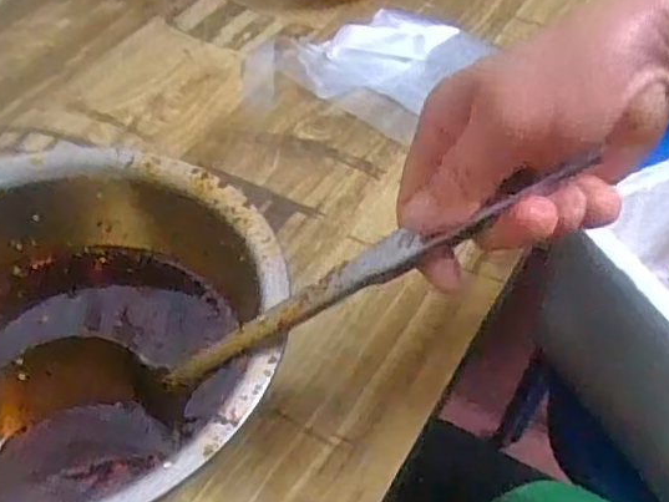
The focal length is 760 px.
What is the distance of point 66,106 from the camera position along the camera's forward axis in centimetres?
58.7

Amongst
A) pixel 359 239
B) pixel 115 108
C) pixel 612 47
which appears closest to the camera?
pixel 612 47

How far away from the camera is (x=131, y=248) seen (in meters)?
0.443

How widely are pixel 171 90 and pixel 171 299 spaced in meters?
0.214

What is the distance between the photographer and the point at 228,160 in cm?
55.0

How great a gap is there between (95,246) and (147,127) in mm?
159

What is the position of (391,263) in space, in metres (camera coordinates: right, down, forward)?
(0.023, 0.005, 0.304)

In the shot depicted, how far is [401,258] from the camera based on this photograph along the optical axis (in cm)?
30.3

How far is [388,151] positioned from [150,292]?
199 mm

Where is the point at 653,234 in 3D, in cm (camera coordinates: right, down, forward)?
(31.2, -1.6, 73.6)

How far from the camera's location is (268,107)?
578 mm

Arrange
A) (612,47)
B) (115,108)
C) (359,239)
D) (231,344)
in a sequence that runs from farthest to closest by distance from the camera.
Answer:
(115,108) > (359,239) > (231,344) > (612,47)

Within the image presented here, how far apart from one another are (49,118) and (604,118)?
0.439 meters

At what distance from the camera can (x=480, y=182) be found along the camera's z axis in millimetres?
283

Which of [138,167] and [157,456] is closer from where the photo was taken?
[157,456]

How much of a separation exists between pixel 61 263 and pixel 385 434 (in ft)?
0.685

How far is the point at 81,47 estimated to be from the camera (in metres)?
0.641

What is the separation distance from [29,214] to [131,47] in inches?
10.28

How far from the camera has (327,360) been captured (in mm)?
425

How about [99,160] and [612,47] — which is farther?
[99,160]

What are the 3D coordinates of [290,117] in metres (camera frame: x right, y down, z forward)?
(-0.033, -0.100, 0.575)

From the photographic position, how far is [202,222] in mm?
415

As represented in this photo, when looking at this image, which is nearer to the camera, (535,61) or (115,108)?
(535,61)
